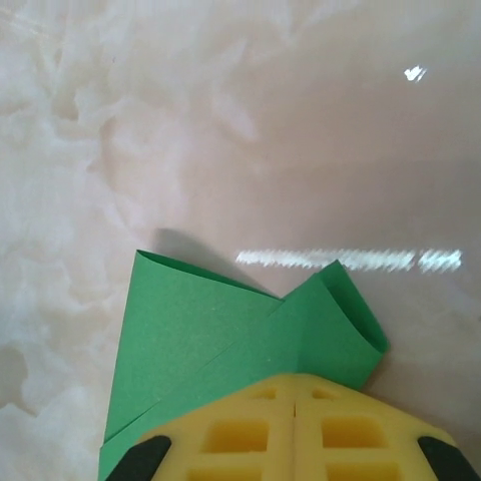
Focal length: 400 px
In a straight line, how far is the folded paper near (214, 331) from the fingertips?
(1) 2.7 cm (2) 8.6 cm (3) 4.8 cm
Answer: 1
